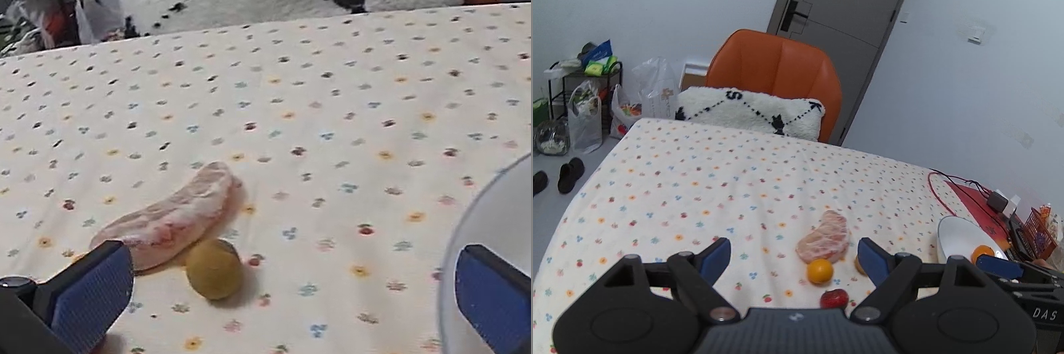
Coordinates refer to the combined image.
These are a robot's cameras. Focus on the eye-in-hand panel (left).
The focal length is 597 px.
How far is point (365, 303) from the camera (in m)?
0.244
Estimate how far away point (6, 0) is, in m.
2.012
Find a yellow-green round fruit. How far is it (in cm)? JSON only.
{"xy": [212, 268], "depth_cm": 25.1}
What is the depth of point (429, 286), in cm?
24.7
